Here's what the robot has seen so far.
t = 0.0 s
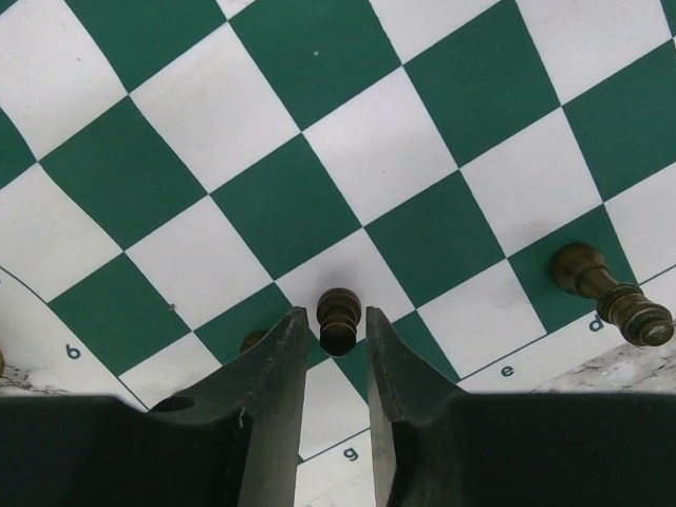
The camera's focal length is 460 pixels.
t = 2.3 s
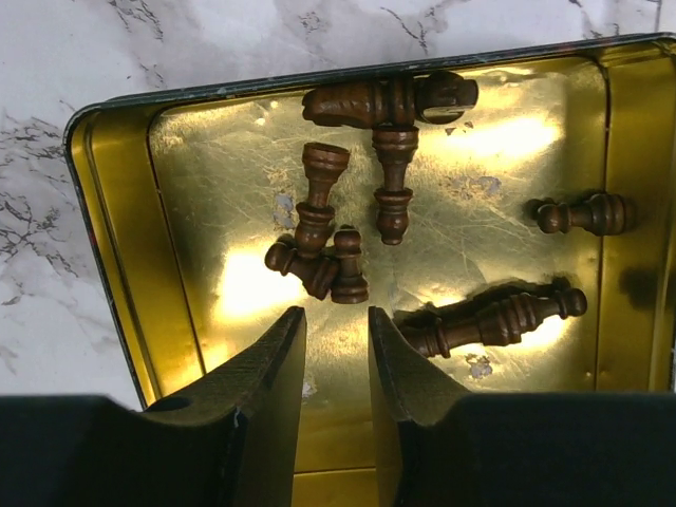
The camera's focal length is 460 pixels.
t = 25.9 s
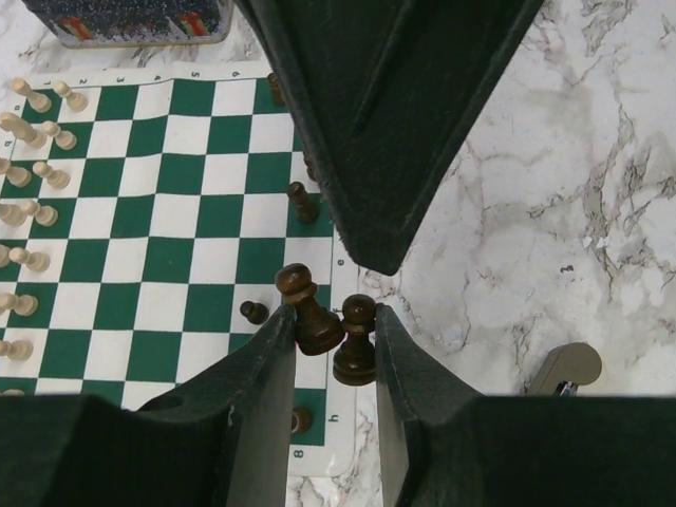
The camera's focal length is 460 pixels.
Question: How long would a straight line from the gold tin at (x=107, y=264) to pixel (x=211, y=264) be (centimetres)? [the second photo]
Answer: 5 centimetres.

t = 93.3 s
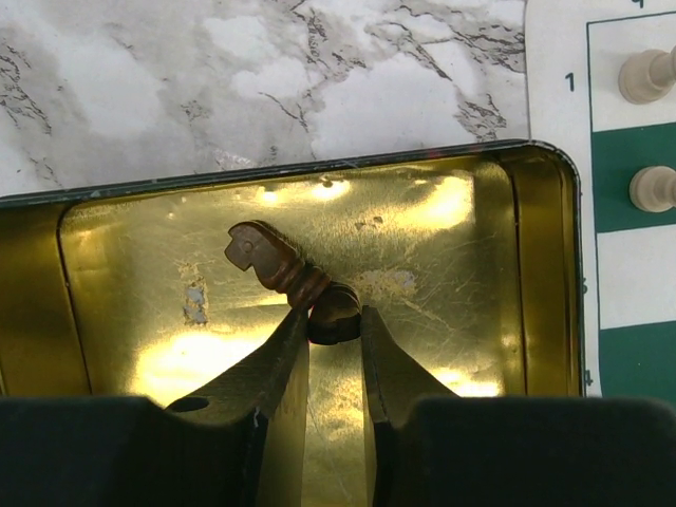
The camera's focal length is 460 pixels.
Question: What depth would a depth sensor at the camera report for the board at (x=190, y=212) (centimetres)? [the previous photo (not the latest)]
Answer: 37 centimetres.

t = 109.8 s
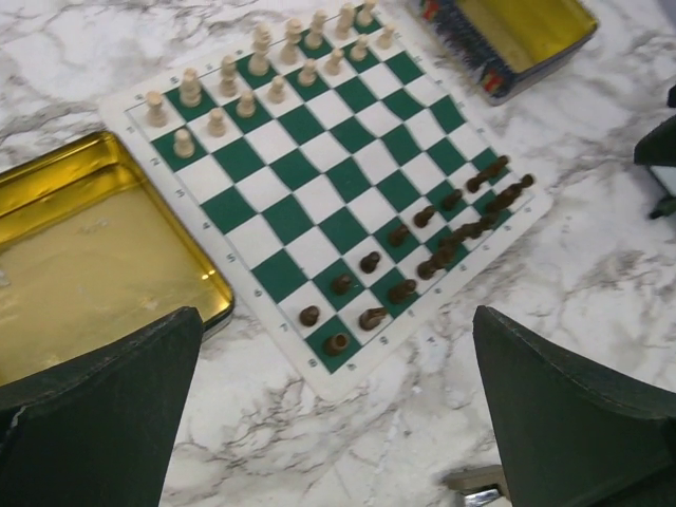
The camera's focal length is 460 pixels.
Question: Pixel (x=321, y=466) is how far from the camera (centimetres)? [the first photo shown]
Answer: 19 centimetres.

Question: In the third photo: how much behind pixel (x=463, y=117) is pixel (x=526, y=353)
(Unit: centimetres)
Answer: 20 centimetres.

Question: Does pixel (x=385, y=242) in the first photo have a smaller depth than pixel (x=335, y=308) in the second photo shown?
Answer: Yes.

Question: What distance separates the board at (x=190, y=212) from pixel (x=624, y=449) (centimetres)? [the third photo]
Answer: 37 centimetres.

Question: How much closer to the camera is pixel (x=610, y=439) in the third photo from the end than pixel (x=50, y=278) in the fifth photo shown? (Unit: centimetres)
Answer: 32 centimetres.

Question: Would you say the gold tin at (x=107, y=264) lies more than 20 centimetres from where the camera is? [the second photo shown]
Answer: No.

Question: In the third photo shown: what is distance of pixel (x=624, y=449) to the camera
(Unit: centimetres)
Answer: 3 centimetres.

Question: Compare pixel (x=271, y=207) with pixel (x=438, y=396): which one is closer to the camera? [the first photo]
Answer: Pixel (x=438, y=396).

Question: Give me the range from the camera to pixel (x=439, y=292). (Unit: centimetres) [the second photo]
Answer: 19 centimetres.

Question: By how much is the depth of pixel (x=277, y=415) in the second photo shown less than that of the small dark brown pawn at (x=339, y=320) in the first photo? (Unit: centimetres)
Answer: 6 centimetres.

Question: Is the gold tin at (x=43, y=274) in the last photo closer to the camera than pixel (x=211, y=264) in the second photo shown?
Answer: No.

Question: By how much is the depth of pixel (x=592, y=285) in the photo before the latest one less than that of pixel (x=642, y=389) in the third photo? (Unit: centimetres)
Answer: 12 centimetres.

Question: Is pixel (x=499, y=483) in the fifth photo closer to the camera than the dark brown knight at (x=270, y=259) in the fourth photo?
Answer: No.

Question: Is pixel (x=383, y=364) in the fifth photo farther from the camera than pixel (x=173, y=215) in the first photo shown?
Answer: Yes.

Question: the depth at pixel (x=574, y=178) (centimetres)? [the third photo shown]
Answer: 34 centimetres.

